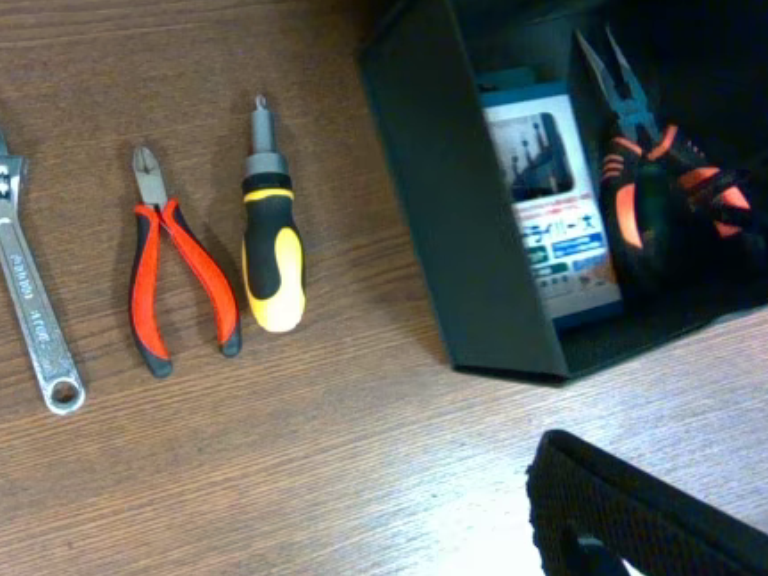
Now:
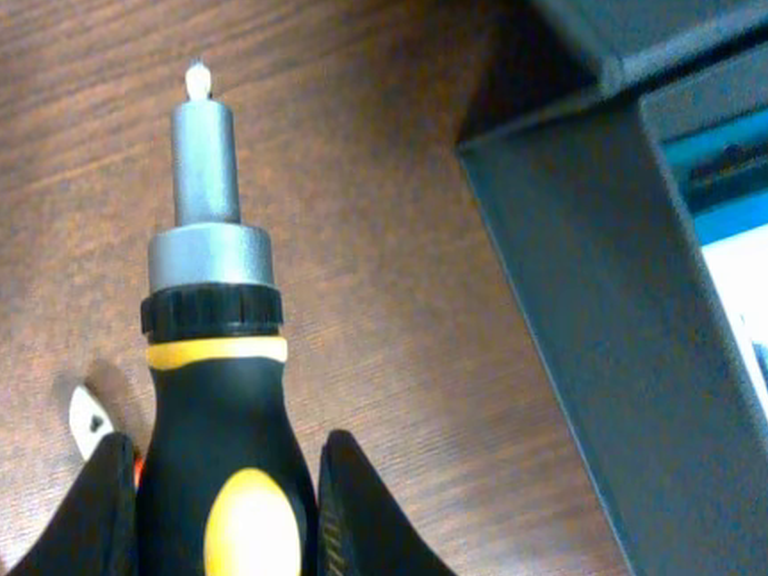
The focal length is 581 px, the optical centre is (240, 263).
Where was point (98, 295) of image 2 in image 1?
[154, 103]
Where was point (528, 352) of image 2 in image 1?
[395, 175]
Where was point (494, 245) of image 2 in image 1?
[380, 114]
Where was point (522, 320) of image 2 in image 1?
[393, 157]
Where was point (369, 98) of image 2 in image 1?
[320, 27]
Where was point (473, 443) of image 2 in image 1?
[365, 224]
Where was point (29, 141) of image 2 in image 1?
[125, 6]
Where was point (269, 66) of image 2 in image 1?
out of view
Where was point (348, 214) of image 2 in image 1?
[305, 84]
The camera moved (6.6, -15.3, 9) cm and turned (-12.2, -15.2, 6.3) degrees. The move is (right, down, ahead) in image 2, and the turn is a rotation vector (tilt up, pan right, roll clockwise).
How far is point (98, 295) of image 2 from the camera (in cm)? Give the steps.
In image 1: (154, 103)
Lens distortion: small
Corrected for the turn = (154, 103) rotated by (12.2, 15.2, -6.3) degrees = (283, -36)
Parallax in y = -36 - 295 = -331 px
Pixels from centre = -36 - 263 = -299 px
Depth = (focal length * move down - pixels from centre * move ahead) / parallax = (581 * (-15.3) - (-299) * 9) / (-331) = (-8889.3 - (-2691)) / (-331) = -6198.3 / (-331) = 18.7 cm
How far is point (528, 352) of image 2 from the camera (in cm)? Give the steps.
In image 1: (395, 175)
Lens distortion: small
Corrected for the turn = (395, 175) rotated by (12.2, 15.2, -6.3) degrees = (574, -7)
Parallax in y = -7 - 352 = -359 px
Pixels from centre = -7 - 263 = -270 px
Depth = (focal length * move down - pixels from centre * move ahead) / parallax = (581 * (-15.3) - (-270) * 9) / (-359) = (-8889.3 - (-2430)) / (-359) = -6459.3 / (-359) = 18.0 cm
